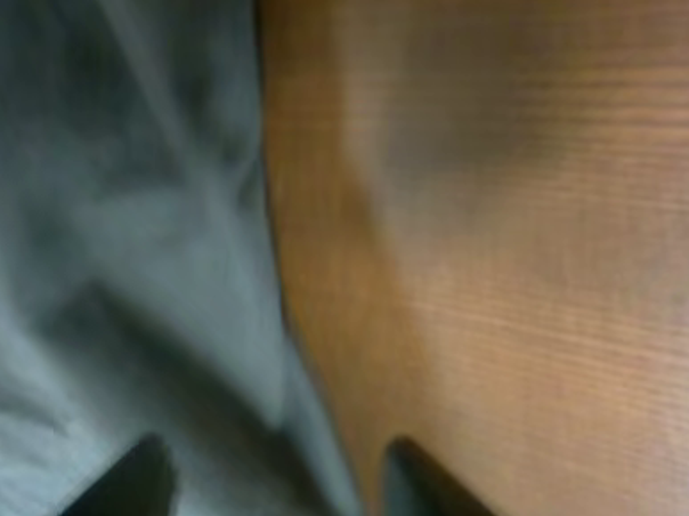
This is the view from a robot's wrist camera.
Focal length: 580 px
The camera sees the spot at pixel x=330, y=431 at a depth of 6.8 inches.
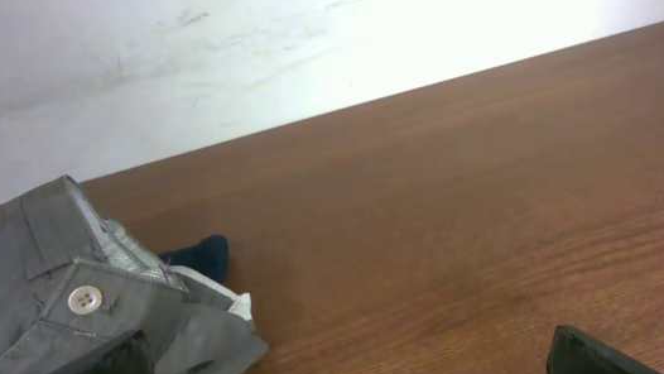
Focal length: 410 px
The camera sees the spot at pixel x=466, y=166 at a depth of 17.1 inches.
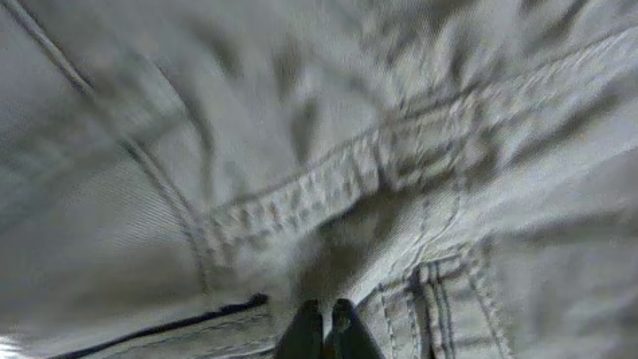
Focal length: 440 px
The camera sees the spot at pixel x=371, y=211 at a depth of 4.5 inches.
